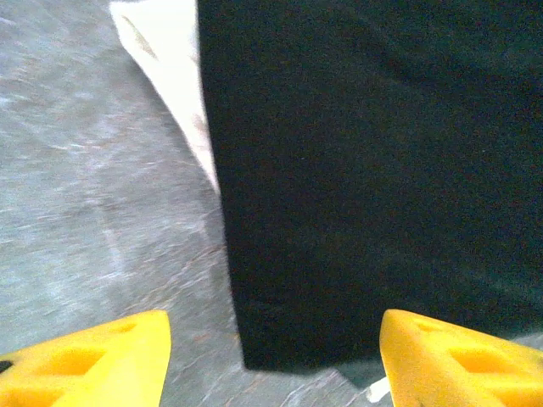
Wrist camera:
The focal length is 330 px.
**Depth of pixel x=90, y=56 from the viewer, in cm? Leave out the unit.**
16.7

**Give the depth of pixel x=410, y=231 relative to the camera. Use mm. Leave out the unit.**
179

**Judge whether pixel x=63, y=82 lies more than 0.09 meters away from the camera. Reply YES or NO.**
YES

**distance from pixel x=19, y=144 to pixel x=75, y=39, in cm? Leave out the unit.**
6.0

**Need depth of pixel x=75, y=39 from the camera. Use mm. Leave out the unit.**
166

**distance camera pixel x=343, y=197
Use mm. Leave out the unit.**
176

